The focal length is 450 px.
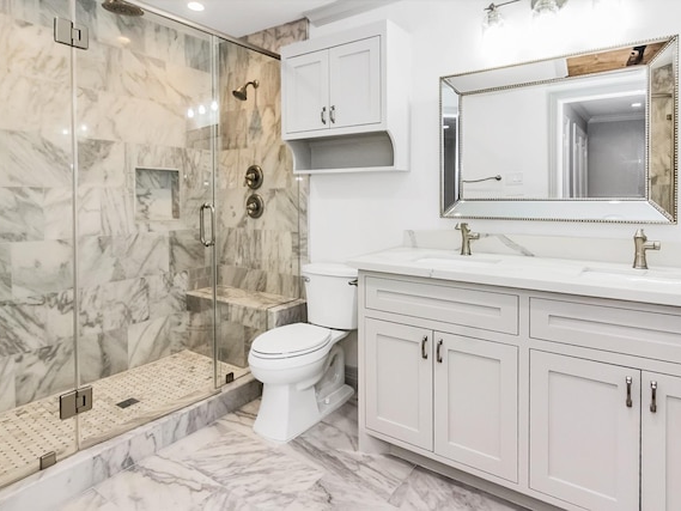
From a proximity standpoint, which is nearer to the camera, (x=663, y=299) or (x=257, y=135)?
(x=663, y=299)

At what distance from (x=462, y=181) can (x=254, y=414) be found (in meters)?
1.71

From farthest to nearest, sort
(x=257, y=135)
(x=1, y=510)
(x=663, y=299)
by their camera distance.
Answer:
(x=257, y=135) > (x=1, y=510) > (x=663, y=299)

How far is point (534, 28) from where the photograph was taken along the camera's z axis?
6.78 ft

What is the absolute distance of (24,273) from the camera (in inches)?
98.4

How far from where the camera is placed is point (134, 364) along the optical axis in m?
3.00

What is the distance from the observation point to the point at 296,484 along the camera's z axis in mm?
1903

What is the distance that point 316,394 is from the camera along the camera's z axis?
100 inches

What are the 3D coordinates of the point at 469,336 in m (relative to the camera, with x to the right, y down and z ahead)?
(0.51, 0.32, 1.75)

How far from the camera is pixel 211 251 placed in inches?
115

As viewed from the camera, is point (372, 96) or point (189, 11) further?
point (189, 11)

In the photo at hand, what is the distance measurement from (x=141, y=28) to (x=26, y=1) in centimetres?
56

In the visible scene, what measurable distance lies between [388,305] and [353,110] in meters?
1.09

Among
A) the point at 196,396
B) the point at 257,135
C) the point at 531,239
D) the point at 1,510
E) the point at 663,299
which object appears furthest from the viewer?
the point at 257,135

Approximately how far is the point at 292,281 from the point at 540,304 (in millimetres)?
1802

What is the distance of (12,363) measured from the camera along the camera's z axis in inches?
98.1

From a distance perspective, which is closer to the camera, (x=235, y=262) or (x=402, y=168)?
(x=402, y=168)

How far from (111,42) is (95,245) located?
3.99 feet

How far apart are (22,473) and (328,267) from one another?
1630mm

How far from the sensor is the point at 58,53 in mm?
2305

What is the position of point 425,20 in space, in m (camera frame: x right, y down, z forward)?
(0.46, -1.25, 2.39)

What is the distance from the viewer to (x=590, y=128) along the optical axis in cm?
193

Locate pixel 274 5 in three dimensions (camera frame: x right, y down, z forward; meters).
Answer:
(-0.39, -1.50, 2.71)
